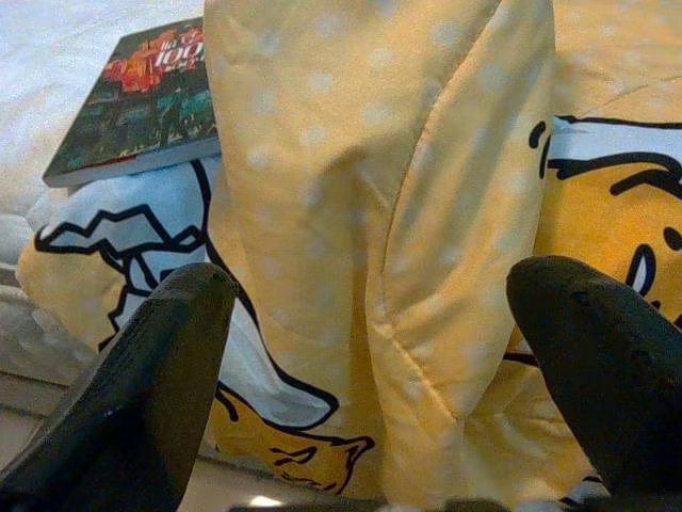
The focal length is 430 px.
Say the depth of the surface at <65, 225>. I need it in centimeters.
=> 29.2
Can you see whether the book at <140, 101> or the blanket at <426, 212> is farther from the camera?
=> book
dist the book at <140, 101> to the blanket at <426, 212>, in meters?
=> 0.253
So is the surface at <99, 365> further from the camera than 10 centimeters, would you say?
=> Nope
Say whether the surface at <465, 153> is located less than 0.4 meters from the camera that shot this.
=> Yep
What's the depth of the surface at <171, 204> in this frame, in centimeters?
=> 27.9
